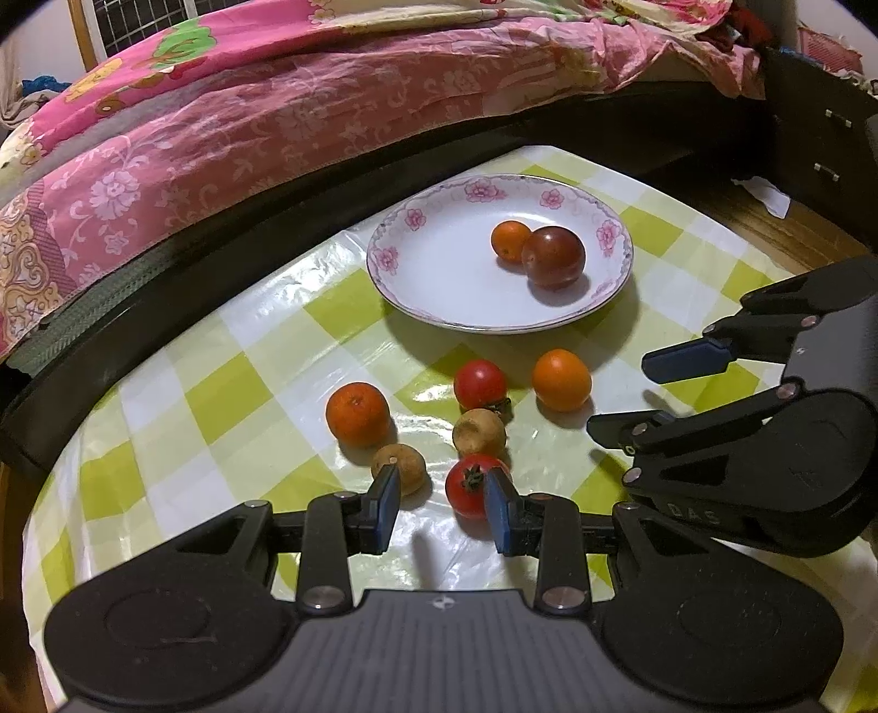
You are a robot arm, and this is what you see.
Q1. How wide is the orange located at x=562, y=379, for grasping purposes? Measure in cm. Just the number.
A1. 3.4

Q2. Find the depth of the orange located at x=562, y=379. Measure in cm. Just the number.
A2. 20.2

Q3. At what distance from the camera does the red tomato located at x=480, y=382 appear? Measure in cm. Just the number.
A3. 20.9

